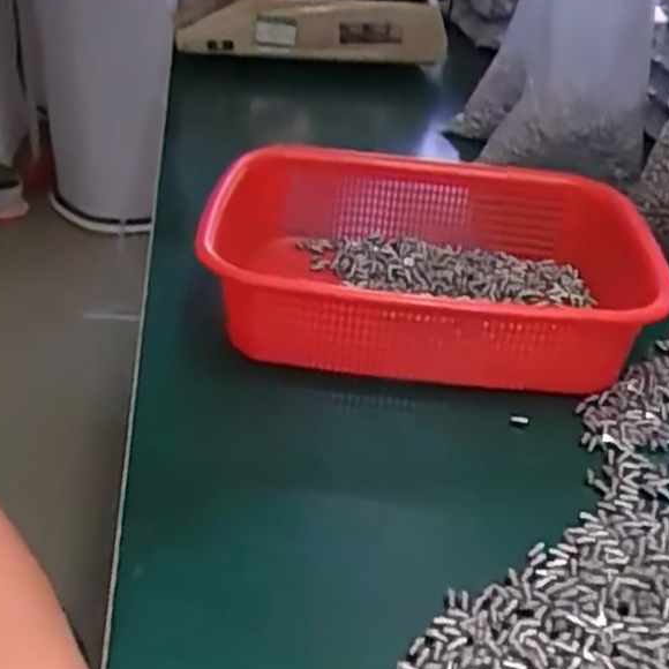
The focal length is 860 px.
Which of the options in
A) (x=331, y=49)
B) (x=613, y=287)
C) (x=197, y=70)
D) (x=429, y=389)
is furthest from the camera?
(x=197, y=70)

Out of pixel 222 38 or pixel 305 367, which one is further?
pixel 222 38

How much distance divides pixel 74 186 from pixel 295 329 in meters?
1.772

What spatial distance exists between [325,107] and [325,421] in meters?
0.624

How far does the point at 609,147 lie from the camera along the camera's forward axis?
2.364ft

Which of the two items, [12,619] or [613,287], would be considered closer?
[12,619]

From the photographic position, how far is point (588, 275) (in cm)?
61.1

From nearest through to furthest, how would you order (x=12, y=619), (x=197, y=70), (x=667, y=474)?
(x=12, y=619) < (x=667, y=474) < (x=197, y=70)

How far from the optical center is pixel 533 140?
0.717 meters

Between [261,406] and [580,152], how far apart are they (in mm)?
372

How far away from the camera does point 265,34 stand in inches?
37.42

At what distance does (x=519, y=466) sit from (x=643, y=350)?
0.141 metres

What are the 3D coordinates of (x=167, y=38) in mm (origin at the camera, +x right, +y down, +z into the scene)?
(-341, -606, 1764)

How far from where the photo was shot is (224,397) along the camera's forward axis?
550mm

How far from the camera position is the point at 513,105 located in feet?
2.576

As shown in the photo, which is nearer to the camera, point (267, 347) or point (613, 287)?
point (267, 347)

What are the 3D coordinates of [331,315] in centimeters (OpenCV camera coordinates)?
(-0.2, -1.1, 48.3)

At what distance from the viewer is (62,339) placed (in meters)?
2.036

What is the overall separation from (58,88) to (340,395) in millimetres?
1825

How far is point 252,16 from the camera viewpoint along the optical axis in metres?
0.953

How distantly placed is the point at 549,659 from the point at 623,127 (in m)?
0.481

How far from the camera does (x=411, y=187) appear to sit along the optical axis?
2.050 feet

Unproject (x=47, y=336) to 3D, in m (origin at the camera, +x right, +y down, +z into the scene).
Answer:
(-0.678, 0.004, 2.056)
